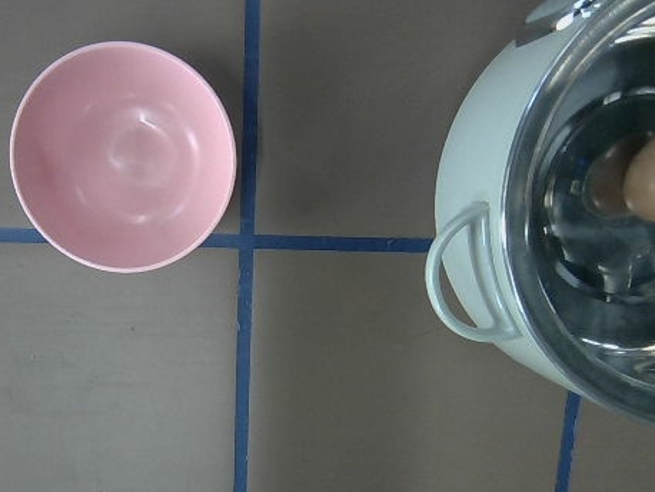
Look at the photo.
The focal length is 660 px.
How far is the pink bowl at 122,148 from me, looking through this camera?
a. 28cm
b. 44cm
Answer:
b
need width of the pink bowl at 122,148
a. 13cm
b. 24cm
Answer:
a
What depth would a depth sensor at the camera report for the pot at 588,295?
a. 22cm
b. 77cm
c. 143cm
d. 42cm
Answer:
d
